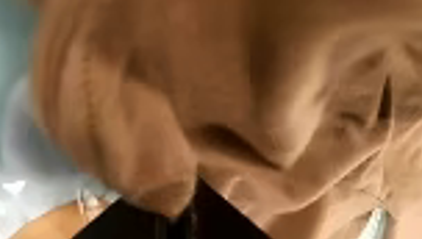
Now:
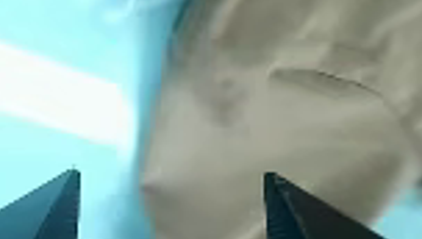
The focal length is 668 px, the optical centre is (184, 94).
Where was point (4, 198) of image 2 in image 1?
out of view
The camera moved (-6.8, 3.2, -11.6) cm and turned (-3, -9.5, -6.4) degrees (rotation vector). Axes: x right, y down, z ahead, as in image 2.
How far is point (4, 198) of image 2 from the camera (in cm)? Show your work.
In image 1: out of view, so can't triangulate
Depth ~ 25.0 cm
